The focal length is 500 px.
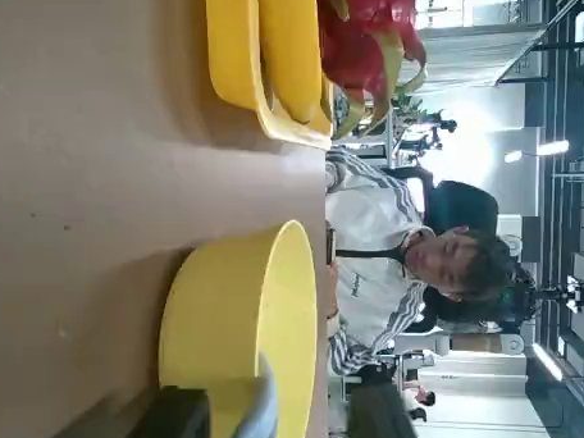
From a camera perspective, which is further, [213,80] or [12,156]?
[213,80]

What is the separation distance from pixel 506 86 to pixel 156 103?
251.18 inches

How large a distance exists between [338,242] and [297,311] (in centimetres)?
101.0

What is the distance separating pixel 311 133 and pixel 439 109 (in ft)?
19.313

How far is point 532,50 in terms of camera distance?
5.740 metres

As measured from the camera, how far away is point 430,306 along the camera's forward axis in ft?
4.696

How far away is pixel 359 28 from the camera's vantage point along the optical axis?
1.152 ft

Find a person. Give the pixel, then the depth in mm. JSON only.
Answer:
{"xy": [392, 261], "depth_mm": 1314}

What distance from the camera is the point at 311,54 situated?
331mm

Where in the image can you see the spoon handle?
(252,429)

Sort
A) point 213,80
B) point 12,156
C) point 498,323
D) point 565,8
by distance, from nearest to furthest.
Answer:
point 12,156 < point 213,80 < point 498,323 < point 565,8

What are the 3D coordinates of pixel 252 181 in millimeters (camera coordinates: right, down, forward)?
(-26, -25, 336)

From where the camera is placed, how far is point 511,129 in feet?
19.139

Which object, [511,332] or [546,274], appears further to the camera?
[546,274]

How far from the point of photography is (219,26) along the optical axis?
25.0cm

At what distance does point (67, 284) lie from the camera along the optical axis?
0.493ft

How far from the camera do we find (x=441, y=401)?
20.242 ft

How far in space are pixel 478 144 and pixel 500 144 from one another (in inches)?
10.42

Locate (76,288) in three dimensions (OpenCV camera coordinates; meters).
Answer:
(-0.066, 0.022, 0.154)
